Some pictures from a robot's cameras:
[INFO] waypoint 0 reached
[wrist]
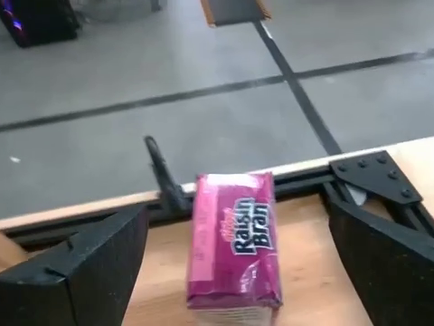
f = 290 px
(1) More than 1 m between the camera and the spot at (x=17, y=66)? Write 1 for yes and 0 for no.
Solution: 1
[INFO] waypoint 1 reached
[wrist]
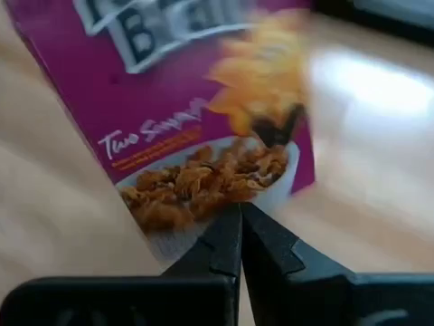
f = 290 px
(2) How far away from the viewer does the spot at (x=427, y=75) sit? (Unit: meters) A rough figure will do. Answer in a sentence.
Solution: In camera coordinates, the spot at (x=427, y=75) has a depth of 0.2 m.
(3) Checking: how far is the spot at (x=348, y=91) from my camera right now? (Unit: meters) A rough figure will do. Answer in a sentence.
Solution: The camera sees the spot at (x=348, y=91) at a depth of 0.2 m.
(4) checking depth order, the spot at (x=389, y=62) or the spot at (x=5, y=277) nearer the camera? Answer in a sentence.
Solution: Comparing the spot at (x=389, y=62) with the spot at (x=5, y=277), the nearer to the camera is the spot at (x=5, y=277).
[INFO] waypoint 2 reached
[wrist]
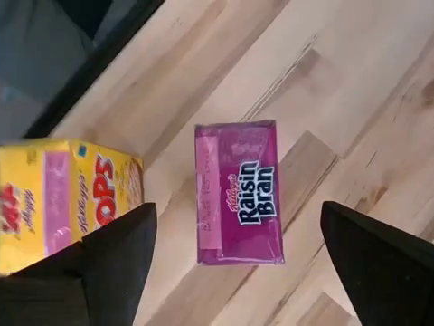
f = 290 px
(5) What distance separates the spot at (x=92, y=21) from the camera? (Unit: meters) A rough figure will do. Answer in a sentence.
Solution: Seen from the camera, the spot at (x=92, y=21) lies at a depth of 0.3 m.
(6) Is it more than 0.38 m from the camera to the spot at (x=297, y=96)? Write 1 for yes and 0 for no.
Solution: 0
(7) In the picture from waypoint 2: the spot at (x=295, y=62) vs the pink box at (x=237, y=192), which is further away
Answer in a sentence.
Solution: Between the spot at (x=295, y=62) and the pink box at (x=237, y=192), the greater distance from the camera belongs to the spot at (x=295, y=62).
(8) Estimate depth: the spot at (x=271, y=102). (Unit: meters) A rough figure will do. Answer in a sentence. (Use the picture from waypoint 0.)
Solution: The z-distance from the camera to the spot at (x=271, y=102) is 1.7 m.
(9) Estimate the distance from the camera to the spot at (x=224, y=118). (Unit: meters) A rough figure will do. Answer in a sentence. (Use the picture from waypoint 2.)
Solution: By my estimate, the spot at (x=224, y=118) is 0.3 m from the camera.
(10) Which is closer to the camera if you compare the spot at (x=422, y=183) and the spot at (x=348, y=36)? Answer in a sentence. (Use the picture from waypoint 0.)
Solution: Checking the spot at (x=422, y=183) against the spot at (x=348, y=36), the one with less depth is the spot at (x=422, y=183).
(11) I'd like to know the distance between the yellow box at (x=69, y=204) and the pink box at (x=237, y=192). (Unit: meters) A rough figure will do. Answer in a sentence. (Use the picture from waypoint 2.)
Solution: The segment joining the yellow box at (x=69, y=204) and the pink box at (x=237, y=192) has a length of 0.1 m.
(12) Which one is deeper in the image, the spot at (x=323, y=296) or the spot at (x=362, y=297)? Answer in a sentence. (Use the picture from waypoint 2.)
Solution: Between the spot at (x=323, y=296) and the spot at (x=362, y=297), the one that lies farther from the camera is the spot at (x=323, y=296).
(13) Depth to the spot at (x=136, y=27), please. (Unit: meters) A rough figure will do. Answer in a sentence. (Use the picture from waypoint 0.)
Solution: In camera coordinates, the spot at (x=136, y=27) has a depth of 2.5 m.
